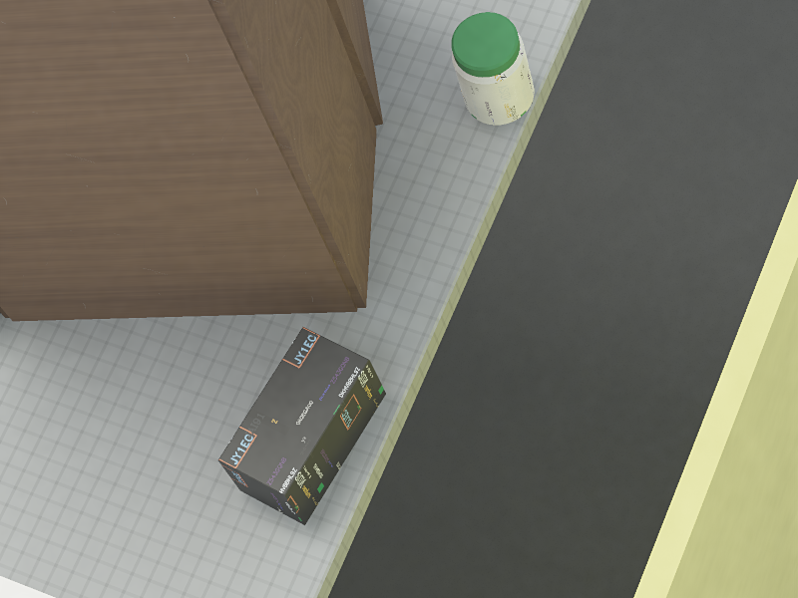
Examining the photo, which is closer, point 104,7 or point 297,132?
point 104,7

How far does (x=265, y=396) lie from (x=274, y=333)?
114mm

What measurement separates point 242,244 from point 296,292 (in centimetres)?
9.5

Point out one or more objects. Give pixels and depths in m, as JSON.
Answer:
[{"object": "box", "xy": [303, 426], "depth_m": 1.695}]

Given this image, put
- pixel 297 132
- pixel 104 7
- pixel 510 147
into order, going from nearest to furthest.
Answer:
pixel 104 7
pixel 297 132
pixel 510 147

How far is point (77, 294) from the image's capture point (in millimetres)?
1804

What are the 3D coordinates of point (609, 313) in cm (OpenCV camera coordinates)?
(26.9, 1.8, 278.5)

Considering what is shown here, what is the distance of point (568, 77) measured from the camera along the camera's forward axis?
293.7 centimetres

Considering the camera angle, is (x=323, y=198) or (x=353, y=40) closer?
(x=323, y=198)

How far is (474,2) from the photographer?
1.912 meters

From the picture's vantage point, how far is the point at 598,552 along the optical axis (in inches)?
104.65

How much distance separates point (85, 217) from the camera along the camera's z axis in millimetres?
1670

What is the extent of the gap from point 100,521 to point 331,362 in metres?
0.238

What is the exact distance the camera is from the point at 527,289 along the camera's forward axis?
2.819 m

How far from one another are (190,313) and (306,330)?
144mm

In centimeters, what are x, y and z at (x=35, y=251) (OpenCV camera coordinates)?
(-28.8, -3.8, 173.1)

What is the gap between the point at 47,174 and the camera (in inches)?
63.23

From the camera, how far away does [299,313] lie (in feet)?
5.965
